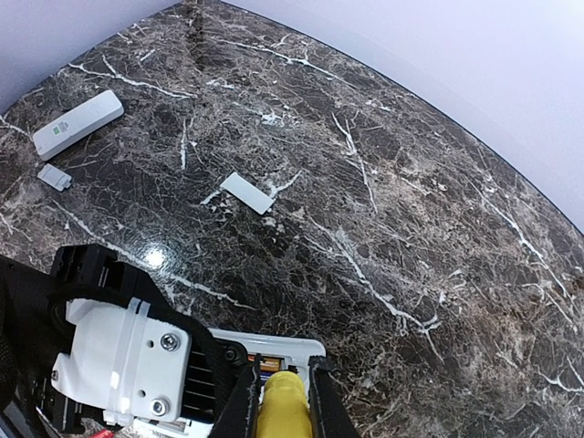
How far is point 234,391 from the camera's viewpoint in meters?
0.074

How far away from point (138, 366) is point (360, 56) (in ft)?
1.999

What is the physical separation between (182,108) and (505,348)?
545 millimetres

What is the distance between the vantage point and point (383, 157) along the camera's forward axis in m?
0.416

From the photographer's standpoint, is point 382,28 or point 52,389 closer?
point 52,389

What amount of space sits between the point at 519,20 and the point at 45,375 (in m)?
0.644

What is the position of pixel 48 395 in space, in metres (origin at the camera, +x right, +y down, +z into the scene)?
(-0.122, 0.091, 0.113)

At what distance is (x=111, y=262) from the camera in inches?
5.84

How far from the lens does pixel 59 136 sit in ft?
1.112

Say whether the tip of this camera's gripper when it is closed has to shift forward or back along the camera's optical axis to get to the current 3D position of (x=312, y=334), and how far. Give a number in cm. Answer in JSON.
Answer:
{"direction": "forward", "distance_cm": 20.2}

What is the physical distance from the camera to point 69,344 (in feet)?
0.380

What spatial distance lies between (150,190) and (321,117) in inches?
10.10

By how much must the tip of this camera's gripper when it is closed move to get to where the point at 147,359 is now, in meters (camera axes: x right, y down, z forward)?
(-0.051, 0.000, 0.007)

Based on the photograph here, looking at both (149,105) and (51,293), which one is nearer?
(51,293)

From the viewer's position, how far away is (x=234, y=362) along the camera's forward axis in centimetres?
10.8

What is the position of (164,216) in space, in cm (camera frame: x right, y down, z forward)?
(-13.1, -0.3, 33.0)

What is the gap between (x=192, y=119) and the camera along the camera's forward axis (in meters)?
0.398

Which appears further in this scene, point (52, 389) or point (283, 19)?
point (283, 19)

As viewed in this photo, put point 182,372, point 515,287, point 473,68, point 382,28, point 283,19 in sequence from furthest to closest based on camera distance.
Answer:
point 283,19 → point 382,28 → point 473,68 → point 515,287 → point 182,372

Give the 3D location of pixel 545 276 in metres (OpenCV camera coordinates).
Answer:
(0.415, 0.089, 0.370)

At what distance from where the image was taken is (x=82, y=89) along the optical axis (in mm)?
405

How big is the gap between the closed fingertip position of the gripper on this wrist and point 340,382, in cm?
21.9

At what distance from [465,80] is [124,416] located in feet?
1.996

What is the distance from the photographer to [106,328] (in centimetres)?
10.6

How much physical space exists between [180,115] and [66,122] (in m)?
0.169

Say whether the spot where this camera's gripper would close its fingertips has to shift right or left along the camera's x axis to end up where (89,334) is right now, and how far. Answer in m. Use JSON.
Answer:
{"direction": "left", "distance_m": 0.080}

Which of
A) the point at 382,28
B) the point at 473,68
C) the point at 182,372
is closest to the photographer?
the point at 182,372
